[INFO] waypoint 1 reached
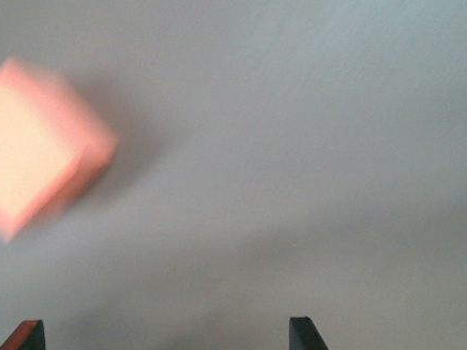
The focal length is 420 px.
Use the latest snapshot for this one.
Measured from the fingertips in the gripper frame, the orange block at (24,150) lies 2.8 inches left, 2.6 inches up and 1.8 inches forward.
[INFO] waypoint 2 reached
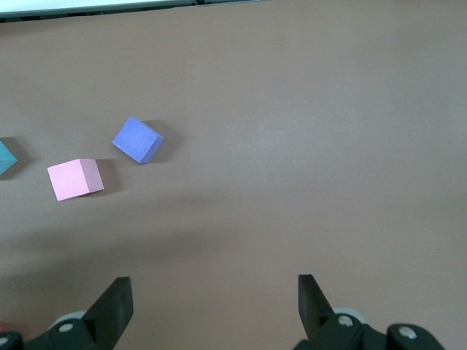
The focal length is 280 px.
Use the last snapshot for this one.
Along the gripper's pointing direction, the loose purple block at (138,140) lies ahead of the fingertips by 13.4 inches.
